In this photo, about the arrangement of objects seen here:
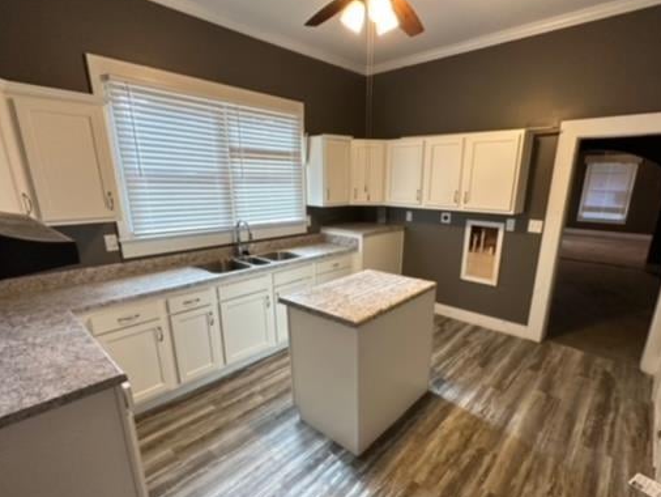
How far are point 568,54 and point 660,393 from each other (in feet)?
9.21

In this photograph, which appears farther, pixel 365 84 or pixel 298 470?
pixel 365 84

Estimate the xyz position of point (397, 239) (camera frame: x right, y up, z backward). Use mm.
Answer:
(867, 93, -4083)

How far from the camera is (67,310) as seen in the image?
1913mm

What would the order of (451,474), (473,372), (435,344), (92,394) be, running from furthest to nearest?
(435,344)
(473,372)
(451,474)
(92,394)

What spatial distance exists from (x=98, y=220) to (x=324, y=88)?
2.70m

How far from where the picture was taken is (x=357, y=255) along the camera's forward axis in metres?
3.67

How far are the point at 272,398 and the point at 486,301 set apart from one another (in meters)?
2.54

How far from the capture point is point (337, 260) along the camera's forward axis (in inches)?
139

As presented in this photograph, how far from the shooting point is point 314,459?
1876 millimetres

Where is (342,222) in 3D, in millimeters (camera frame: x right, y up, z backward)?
(185, 316, -4311)

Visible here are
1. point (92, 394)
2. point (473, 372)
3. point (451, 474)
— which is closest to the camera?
point (92, 394)

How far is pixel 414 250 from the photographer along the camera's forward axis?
13.5 ft

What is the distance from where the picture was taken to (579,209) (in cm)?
995

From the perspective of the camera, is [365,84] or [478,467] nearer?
[478,467]

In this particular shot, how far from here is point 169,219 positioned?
2862 mm

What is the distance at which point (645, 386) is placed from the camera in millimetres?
2423

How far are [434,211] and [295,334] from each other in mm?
2527

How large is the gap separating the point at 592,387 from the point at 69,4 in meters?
4.63

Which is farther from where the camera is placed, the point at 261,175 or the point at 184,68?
the point at 261,175

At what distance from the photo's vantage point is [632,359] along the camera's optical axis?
2806mm

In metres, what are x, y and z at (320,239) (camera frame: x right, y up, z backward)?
(-0.10, 0.09, -3.96)

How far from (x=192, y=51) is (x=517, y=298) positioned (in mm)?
3785
